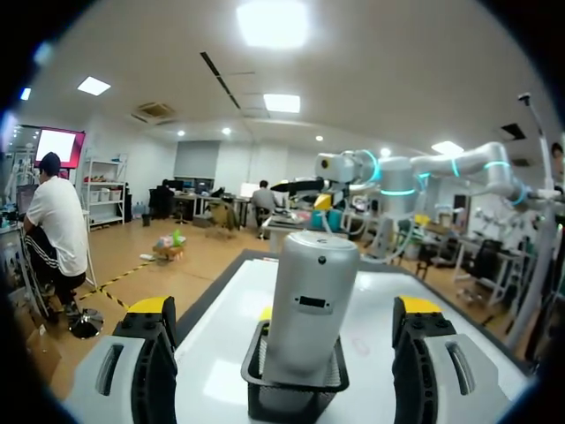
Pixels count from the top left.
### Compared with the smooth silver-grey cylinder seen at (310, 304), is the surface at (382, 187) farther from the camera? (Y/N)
Y

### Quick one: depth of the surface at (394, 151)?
about 3.99 metres

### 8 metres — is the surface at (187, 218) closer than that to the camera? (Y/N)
Y

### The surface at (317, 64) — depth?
about 1.66 metres

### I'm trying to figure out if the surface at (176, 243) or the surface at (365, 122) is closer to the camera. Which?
the surface at (176, 243)

